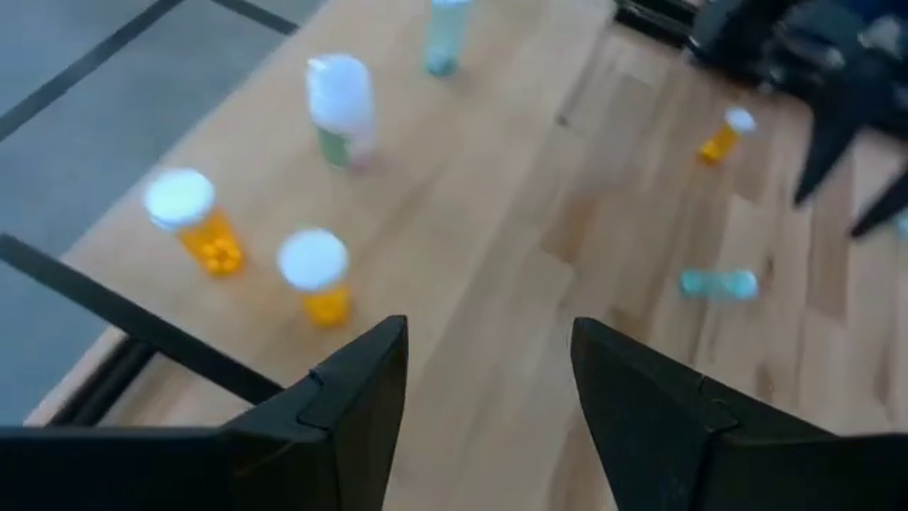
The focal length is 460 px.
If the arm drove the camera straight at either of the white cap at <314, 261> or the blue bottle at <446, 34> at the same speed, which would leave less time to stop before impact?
The white cap
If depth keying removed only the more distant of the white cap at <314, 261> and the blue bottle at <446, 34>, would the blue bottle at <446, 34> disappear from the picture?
Yes
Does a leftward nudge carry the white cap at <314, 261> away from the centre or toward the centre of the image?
Away from the centre
